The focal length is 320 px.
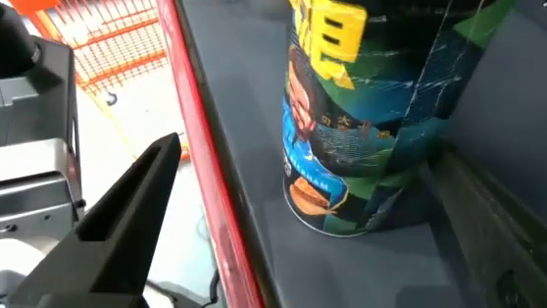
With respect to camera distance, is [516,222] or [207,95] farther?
[207,95]

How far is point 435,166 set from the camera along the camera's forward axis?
119 mm

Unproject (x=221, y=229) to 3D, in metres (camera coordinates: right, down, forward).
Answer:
(-0.035, 0.050, 0.214)

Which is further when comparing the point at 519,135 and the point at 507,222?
the point at 519,135

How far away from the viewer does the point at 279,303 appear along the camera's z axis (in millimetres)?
176

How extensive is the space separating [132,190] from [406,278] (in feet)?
0.517

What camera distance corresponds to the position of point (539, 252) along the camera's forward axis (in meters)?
0.071

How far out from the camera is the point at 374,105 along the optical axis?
10.2 cm

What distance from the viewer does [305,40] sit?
0.104m

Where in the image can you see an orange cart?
(99, 27)

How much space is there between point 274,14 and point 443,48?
0.270 metres

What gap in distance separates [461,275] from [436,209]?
0.135 ft

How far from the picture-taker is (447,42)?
83mm

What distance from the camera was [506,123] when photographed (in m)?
0.240

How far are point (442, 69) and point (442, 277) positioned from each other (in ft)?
0.460

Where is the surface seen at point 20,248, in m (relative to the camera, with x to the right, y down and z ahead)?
(-0.244, 0.091, 0.314)

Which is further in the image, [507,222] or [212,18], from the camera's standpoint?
[212,18]

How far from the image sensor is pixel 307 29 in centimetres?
9.9
